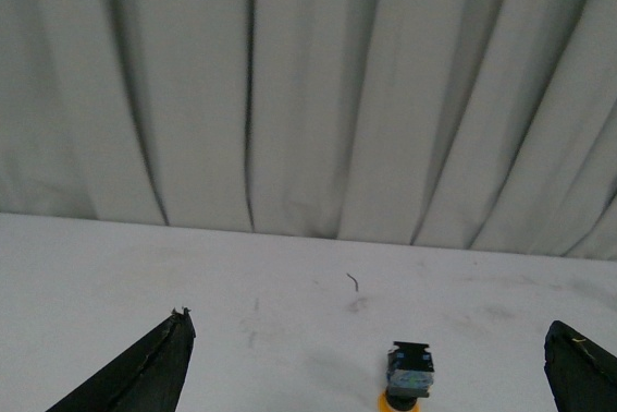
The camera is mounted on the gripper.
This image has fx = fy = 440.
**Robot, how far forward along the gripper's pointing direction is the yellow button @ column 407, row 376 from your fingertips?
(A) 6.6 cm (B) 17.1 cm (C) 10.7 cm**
B

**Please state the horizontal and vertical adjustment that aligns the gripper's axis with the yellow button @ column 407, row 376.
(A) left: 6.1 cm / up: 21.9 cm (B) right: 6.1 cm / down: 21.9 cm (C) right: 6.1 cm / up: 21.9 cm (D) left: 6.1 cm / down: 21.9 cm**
B

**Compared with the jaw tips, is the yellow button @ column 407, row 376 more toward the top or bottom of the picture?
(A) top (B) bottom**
B

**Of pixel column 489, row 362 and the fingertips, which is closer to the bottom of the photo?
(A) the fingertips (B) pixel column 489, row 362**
B

